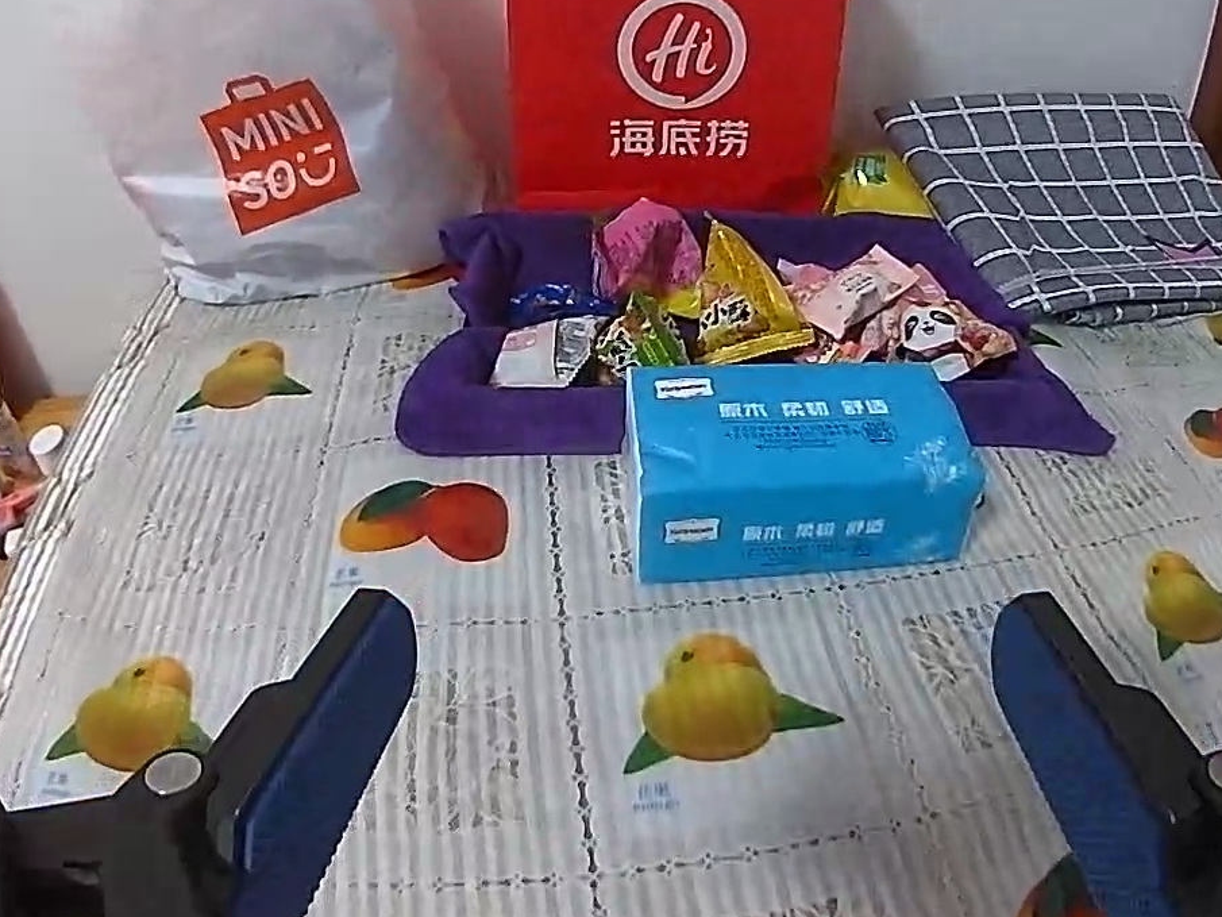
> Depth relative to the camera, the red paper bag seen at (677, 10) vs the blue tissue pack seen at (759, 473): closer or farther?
Farther
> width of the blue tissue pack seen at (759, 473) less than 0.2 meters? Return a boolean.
True
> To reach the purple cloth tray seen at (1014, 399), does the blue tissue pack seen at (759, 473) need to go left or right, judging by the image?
Right
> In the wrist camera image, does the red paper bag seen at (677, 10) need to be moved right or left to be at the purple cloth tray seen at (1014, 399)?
Right
